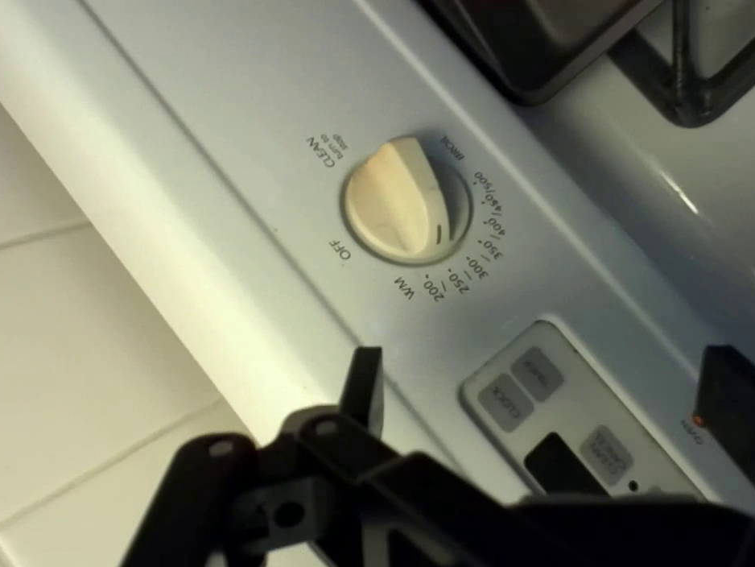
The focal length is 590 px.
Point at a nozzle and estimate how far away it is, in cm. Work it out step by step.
Position in the image: (394, 200)
Endpoints: (360, 163), (452, 252)
Apparent span = sqrt((452 - 360)^2 + (252 - 163)^2) = 128 px
Real span: about 5.1 cm
Depth = focal length * real span / apparent span = 590 * 5.1 / 128 = 23.5 cm
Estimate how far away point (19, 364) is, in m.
0.248
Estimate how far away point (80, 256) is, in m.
0.277
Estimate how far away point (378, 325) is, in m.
0.218
